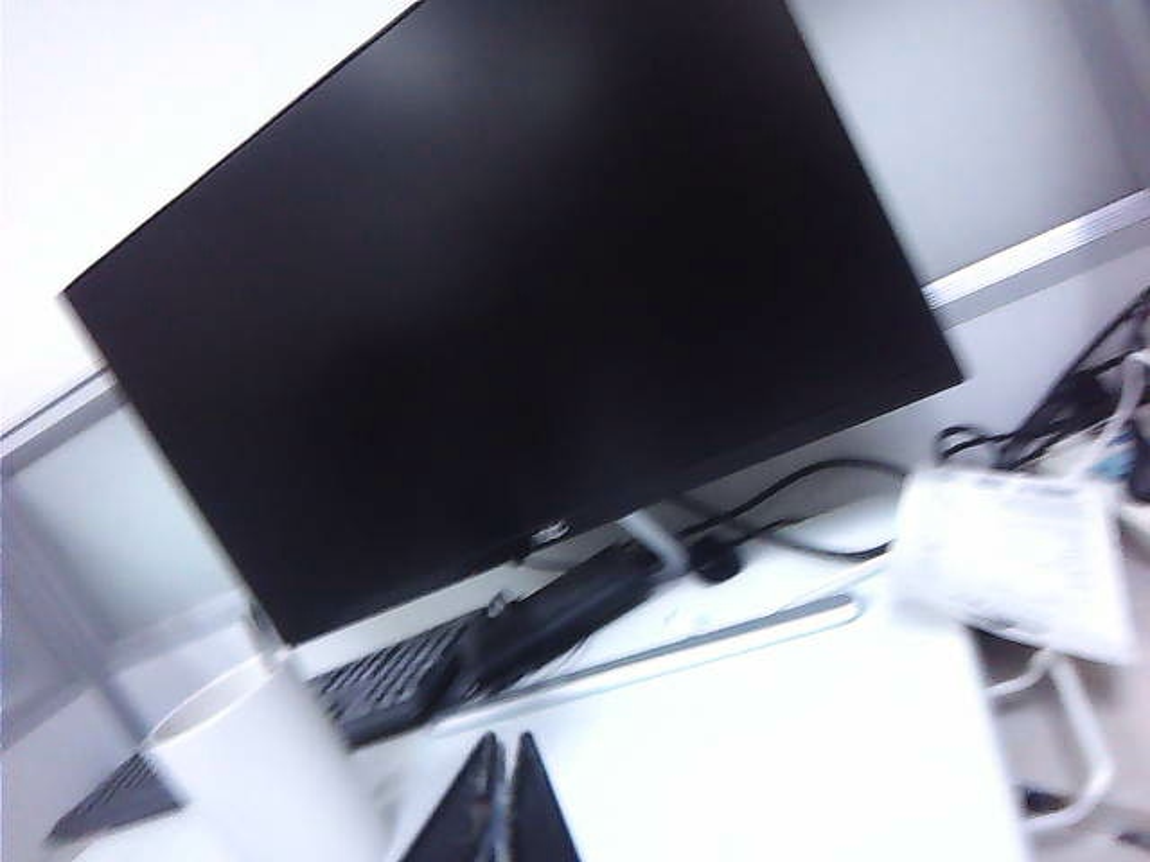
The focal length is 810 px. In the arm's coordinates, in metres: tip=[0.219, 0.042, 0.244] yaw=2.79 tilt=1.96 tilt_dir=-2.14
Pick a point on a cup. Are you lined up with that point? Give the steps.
Cup: pixel (270, 773)
Spot straight below the gripper: below the picture
Error right in the picture: about -0.216 m
Error up in the picture: about 0.305 m
Picture right, in the arm's axes = (cos(yaw), sin(yaw)) = (cos(2.79), sin(2.79)) = (-0.939, 0.344)
Picture up, in the arm's axes = (-sin(yaw), cos(yaw)) = (-0.344, -0.939)
Move = error right * picture right + error up * picture up = -0.216 * (-0.939, 0.344) + 0.305 * (-0.344, -0.939) = (0.098, -0.361) m
Goal = tip + move = (0.219, 0.042) + (0.098, -0.361) = (0.317, -0.319) m
Distance to move = sqrt(0.098^2 + (-0.361)^2) = 0.374 m
Lined up (within 0.02 m)? 0.374 >= 0.02, so no
